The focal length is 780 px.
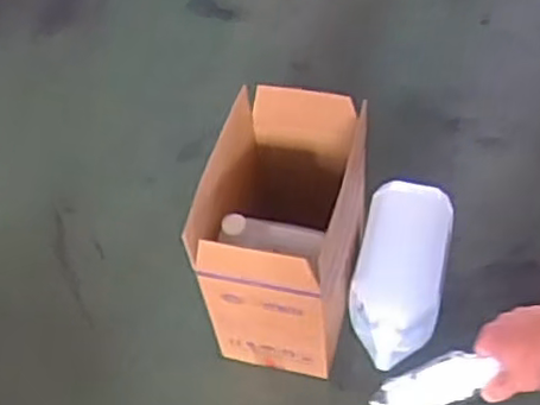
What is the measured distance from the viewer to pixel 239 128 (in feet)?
4.642

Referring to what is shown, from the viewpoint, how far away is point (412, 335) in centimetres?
148.7

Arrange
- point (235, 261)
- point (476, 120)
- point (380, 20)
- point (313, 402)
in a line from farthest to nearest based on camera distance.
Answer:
1. point (380, 20)
2. point (476, 120)
3. point (313, 402)
4. point (235, 261)

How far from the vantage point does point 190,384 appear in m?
1.607

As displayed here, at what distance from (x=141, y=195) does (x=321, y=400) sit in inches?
24.16

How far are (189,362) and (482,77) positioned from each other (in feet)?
3.418

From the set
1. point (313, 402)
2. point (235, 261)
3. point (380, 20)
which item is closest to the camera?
point (235, 261)

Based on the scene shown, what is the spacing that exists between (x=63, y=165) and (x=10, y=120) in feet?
0.648

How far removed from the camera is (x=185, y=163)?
1.802m

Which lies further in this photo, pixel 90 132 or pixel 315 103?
pixel 90 132

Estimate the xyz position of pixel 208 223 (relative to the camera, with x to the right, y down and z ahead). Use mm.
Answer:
(-106, 37, 1347)

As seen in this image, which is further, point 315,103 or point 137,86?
point 137,86

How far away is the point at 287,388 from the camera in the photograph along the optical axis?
1591 millimetres

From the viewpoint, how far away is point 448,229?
5.133ft

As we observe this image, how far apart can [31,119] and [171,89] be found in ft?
1.341

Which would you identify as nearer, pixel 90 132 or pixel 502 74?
pixel 502 74

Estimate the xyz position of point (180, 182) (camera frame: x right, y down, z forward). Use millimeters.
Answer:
(-204, -46, 1794)

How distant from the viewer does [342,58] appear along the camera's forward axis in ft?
6.652

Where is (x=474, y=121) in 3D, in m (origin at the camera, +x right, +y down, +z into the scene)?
(0.496, -0.196, 1.894)

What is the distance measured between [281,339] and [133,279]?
396mm

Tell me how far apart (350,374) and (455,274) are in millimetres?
301

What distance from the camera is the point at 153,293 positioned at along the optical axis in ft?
5.501

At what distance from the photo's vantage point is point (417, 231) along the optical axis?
1.530 metres
